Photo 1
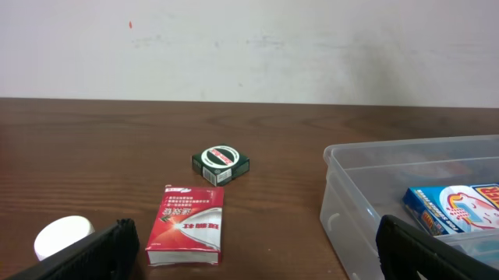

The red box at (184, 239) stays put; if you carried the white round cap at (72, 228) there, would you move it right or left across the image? Right.
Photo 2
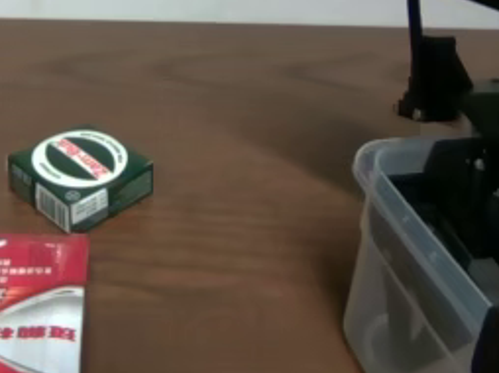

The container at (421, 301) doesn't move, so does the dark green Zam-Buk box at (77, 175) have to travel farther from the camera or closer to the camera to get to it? Closer.
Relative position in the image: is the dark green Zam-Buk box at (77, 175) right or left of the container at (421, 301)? Left.
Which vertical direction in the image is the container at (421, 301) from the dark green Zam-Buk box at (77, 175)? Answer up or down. Down.
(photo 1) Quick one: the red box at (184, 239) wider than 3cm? Yes.
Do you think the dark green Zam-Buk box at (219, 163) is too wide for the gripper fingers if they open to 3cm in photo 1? Yes.
